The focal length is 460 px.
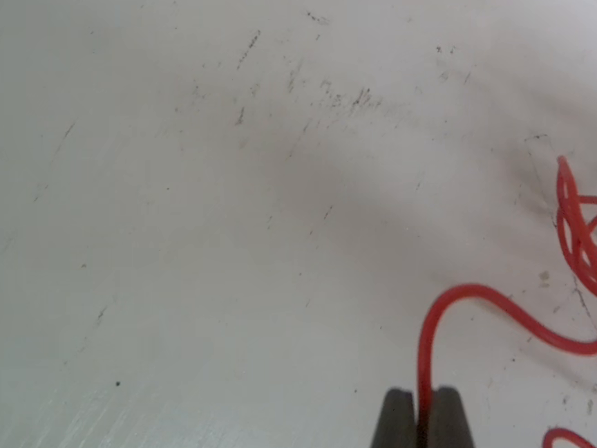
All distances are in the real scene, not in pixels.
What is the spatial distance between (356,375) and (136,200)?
110mm

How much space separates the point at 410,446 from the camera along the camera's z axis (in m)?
0.08

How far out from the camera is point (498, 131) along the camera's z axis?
195mm

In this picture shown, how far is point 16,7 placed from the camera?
0.23m

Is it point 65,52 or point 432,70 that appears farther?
point 65,52

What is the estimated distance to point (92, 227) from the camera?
21.3cm

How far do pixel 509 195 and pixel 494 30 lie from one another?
78 mm

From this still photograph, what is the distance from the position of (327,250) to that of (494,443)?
97 millimetres

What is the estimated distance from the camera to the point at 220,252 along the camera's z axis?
0.20 m

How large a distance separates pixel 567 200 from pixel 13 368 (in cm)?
22.4

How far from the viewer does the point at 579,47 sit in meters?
0.19

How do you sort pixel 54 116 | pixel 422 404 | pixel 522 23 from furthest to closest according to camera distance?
pixel 54 116, pixel 522 23, pixel 422 404

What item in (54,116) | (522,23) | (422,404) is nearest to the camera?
(422,404)

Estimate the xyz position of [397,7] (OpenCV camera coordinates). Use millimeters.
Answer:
(47, -98, 209)

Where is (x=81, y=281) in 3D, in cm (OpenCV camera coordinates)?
(-7.8, 1.8, 21.0)

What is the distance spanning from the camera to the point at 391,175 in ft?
0.65

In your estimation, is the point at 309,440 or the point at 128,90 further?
the point at 128,90

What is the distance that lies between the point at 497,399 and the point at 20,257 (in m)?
0.19

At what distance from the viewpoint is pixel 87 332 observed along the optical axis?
0.680ft

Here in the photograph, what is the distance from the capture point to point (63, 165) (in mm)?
218

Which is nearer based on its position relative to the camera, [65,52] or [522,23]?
[522,23]

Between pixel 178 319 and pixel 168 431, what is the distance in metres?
0.04

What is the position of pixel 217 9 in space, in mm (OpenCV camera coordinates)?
(-36, -93, 221)
